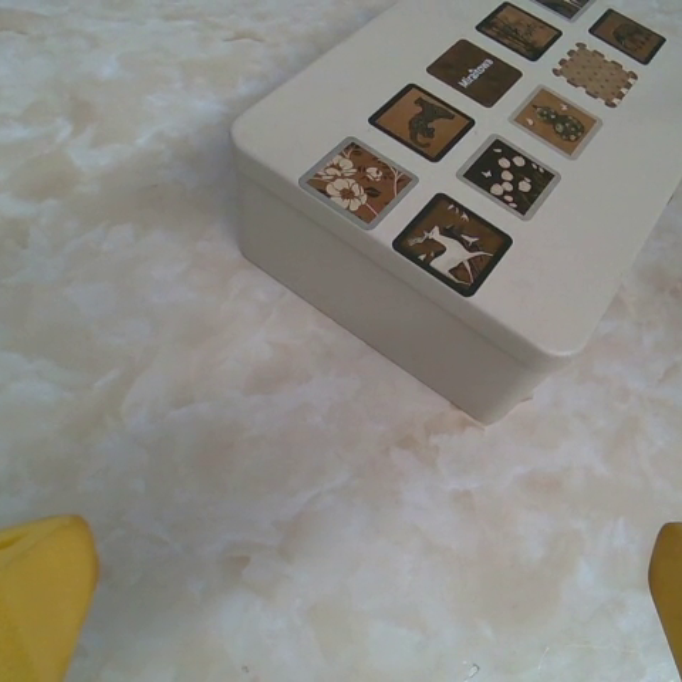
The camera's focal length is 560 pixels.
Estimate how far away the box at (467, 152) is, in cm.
26.6
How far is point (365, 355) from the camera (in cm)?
29.6
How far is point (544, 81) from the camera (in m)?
0.289
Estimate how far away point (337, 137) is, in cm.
24.9
